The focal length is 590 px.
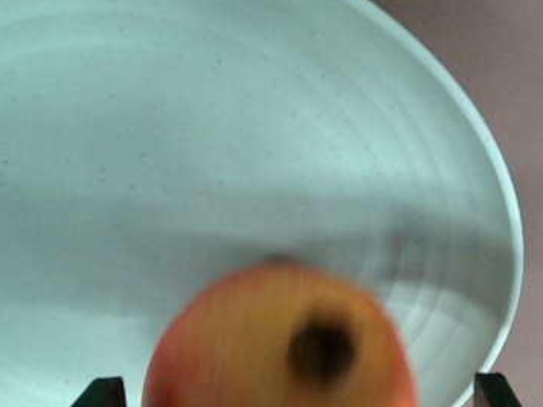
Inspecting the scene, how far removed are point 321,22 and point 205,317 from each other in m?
0.086

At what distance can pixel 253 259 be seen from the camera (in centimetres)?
18.8

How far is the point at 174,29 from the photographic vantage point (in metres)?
0.144

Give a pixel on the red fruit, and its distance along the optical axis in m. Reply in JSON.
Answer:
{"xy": [282, 401], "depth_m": 0.148}

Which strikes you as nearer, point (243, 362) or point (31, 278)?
point (243, 362)

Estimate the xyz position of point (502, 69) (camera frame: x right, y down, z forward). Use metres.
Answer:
(0.062, -0.036, 0.152)

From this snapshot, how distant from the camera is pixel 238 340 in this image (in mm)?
158

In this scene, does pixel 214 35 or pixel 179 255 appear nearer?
pixel 214 35

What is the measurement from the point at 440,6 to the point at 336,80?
0.032 m

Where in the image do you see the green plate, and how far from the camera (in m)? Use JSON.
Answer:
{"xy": [49, 156], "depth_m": 0.167}

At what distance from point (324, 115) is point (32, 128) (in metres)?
0.077

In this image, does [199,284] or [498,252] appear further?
[199,284]

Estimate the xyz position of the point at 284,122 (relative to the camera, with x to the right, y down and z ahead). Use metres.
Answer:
(0.004, -0.022, 0.158)

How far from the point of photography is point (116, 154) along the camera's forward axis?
0.166m

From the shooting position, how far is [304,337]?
157 mm

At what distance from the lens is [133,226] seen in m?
0.180

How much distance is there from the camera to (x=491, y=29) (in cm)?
14.6

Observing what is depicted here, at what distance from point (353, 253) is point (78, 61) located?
0.312 feet

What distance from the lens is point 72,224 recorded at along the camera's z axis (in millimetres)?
180
